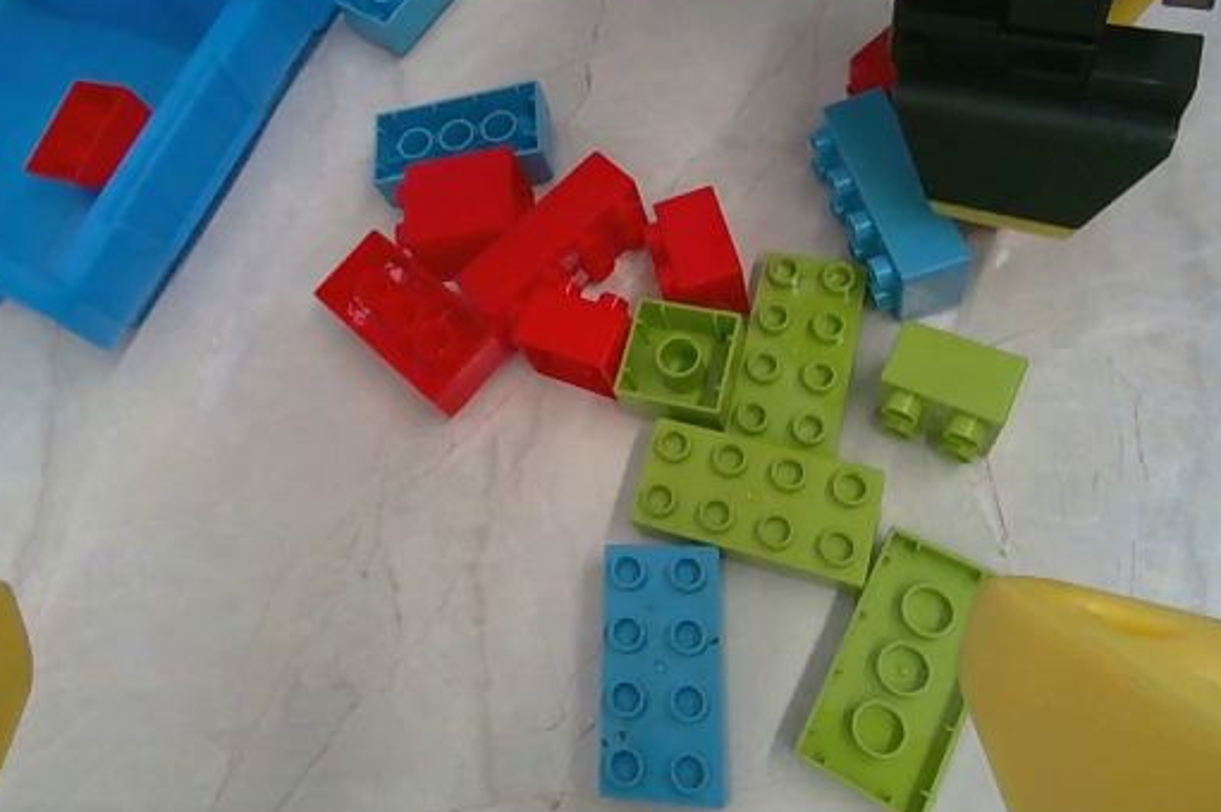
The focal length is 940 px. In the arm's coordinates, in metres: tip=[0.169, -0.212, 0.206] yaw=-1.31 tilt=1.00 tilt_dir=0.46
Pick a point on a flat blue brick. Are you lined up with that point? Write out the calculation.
Flat blue brick: at (665, 672)
Spot straight below the gripper: (701, 731)
Error right in the picture ~ -0.008 m
Error up in the picture ~ 0.014 m
Picture right, in the arm's axes = (cos(yaw), sin(yaw)) = (cos(-1.31), sin(-1.31)) = (0.258, -0.966)
Picture up, in the arm's axes = (-sin(yaw), cos(yaw)) = (0.966, 0.258)
Move = error right * picture right + error up * picture up = -0.008 * (0.258, -0.966) + 0.014 * (0.966, 0.258) = (0.011, 0.011) m
Target = tip + move = (0.169, -0.212) + (0.011, 0.011) = (0.180, -0.201) m
Distance to move = sqrt(0.011**2 + 0.011**2) = 0.016 m
Lined up (within 0.02 m)? 0.016 < 0.02, so yes
